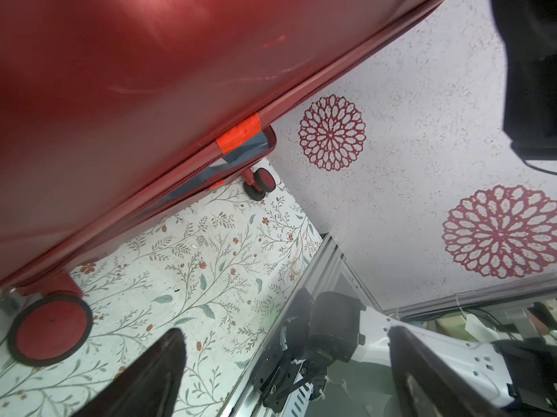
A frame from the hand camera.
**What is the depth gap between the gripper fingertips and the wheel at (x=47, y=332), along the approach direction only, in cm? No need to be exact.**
roughly 8 centimeters

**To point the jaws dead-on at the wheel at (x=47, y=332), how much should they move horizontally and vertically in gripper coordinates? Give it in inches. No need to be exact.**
left 9 inches / down 4 inches

